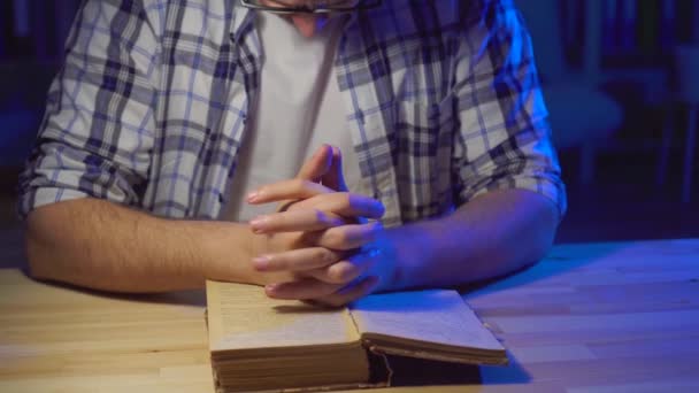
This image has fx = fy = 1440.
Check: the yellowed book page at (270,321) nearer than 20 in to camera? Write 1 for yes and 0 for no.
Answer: 0
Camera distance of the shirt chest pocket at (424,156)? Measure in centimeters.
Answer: 154.6
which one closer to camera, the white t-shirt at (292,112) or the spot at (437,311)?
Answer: spot at (437,311)
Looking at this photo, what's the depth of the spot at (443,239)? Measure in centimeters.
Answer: 136.0
